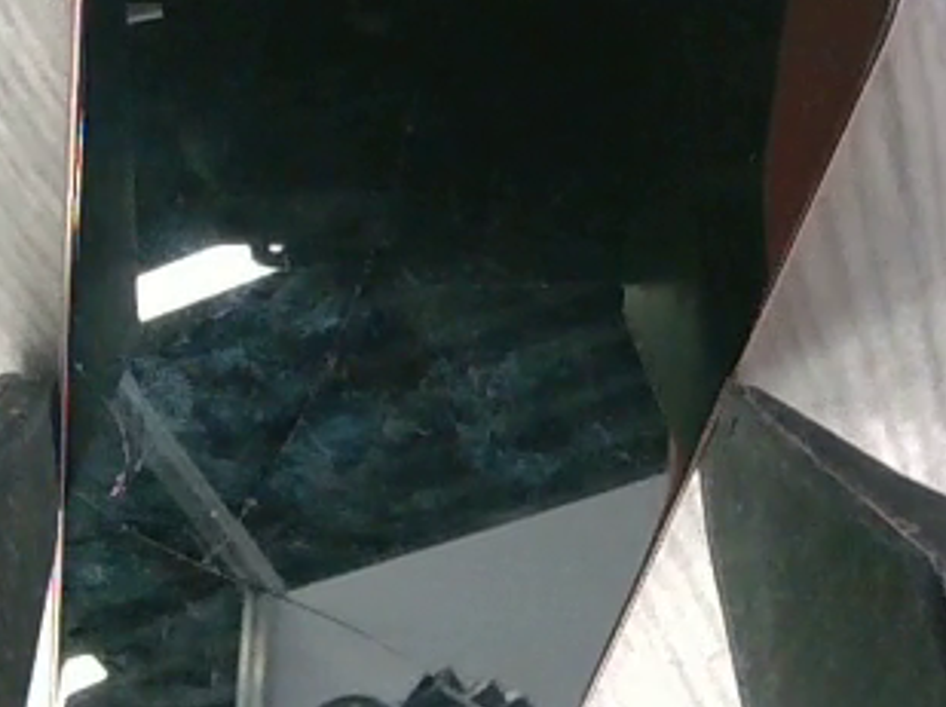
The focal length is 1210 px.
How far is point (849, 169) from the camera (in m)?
0.132
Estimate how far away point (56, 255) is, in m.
0.139
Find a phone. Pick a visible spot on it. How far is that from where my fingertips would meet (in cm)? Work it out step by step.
Where the fingertips would meet: at (383, 414), depth ≈ 14.9 cm
Phone: at (473, 74), depth ≈ 11.7 cm
Forward = object depth − fingertip depth = 11.7 − 14.9 = -3.2 cm
Right of the fingertips ≈ 0.9 cm
Down from the fingertips ≈ -3.7 cm
Straight-line distance = √(forward² + right² + down²) = √((-3.2)² + 0.9² + (-3.7)²) = 5.0 cm
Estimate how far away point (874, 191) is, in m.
0.134
